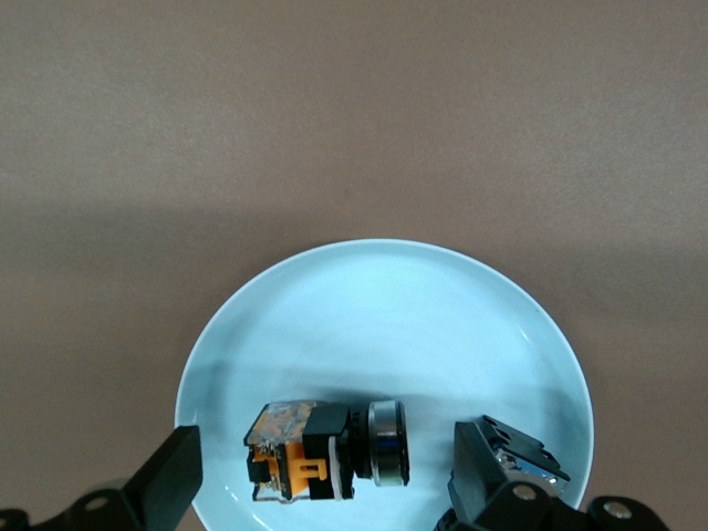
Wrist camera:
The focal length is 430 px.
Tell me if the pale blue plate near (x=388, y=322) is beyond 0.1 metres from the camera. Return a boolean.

true

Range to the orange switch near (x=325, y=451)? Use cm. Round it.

17 centimetres

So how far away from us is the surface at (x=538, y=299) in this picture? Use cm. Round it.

19 centimetres

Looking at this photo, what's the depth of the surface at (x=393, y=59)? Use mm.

181 millimetres

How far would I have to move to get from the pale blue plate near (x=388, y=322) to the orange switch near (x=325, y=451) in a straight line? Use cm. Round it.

6 centimetres

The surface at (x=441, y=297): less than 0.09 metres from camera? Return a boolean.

false

